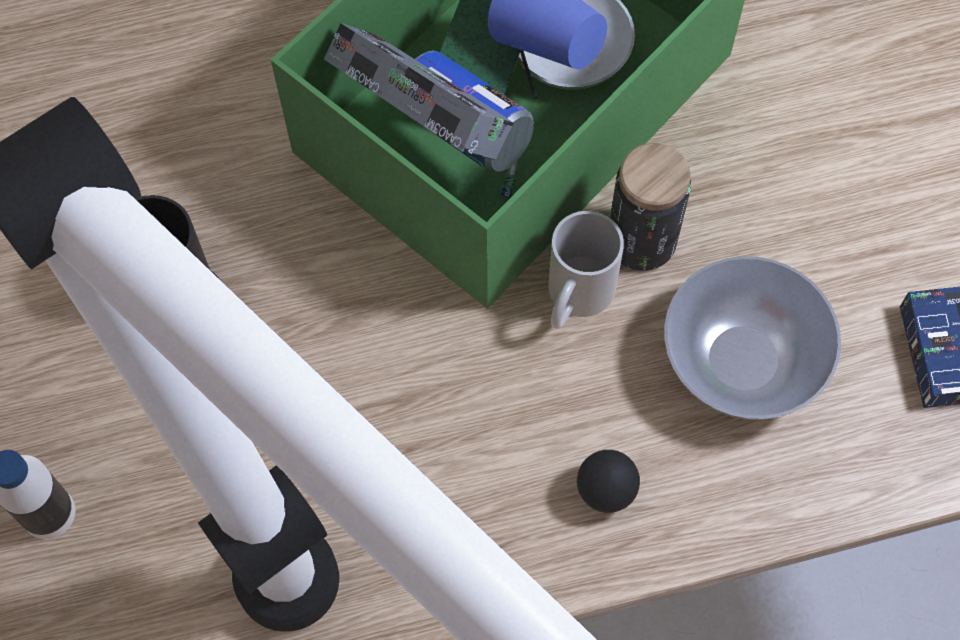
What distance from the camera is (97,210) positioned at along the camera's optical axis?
2.864ft

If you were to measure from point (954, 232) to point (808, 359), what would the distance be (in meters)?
0.213

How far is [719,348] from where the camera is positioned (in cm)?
147.5

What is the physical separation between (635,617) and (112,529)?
1.069 m

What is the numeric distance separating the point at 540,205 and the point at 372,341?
0.211 m

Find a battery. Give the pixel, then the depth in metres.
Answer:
[509,181], 1.536 metres

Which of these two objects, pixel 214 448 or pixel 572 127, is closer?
pixel 214 448

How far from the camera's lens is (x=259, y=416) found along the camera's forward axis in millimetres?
859

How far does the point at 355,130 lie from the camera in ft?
4.559

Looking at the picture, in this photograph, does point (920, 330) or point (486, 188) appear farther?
point (486, 188)

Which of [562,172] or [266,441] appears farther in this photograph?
[562,172]

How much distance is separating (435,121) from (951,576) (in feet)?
4.339

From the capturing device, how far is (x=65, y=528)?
4.620ft

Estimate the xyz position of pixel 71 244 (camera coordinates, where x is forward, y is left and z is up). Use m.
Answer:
(0.875, 0.229, 0.042)

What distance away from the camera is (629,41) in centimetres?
157.4

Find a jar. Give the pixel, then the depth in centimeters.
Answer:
(650, 204), 138.6 centimeters

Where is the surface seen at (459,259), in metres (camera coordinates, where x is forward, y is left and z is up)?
(1.448, 0.019, 0.056)

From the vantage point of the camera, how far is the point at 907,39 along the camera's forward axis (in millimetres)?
1614

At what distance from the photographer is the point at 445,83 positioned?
1.395 metres
